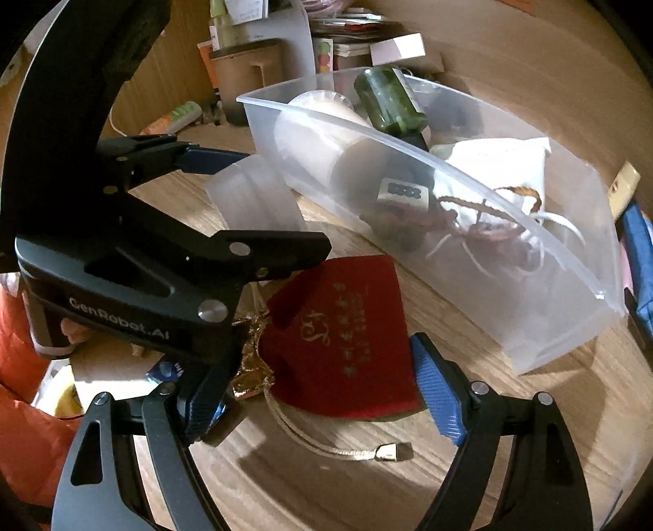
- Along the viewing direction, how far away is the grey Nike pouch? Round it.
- The camera can't see the grey Nike pouch from here.
- From this vantage point, how far off is the red pouch? Round it.
- 0.11 metres.
